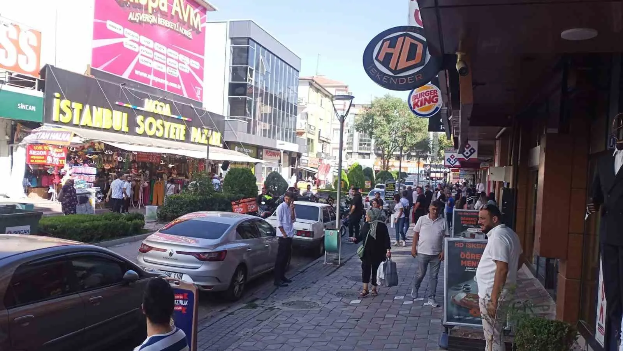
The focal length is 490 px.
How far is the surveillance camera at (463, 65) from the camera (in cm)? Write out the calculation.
Endpoints: (457, 51), (465, 76)
Real size ≈ 22.8 cm
Apparent size = sqrt((465 - 457)^2 + (76 - 51)^2) = 26 px
Depth = focal length * real size / apparent size = 490 * 22.8 / 26 = 429.7 cm
